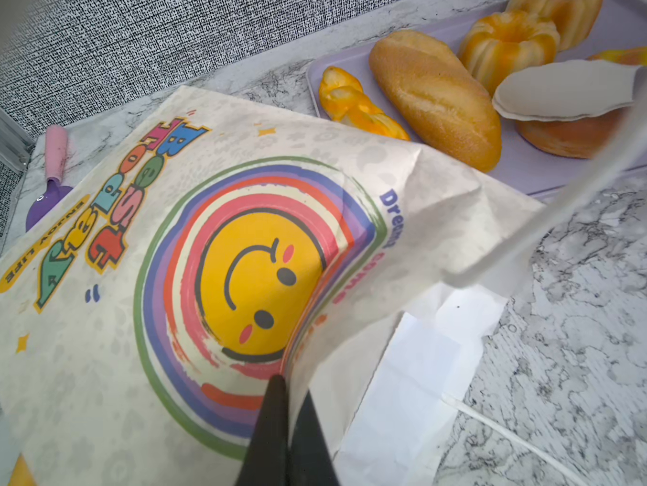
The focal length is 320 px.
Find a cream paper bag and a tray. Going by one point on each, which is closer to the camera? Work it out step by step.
Cream paper bag: at (259, 226), depth ≈ 13.5 cm
Tray: at (632, 25), depth ≈ 36.0 cm
Depths: 13.5 < 36.0
Closer: cream paper bag
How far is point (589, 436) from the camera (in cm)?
18.9
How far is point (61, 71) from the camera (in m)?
0.484
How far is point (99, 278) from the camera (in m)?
0.158
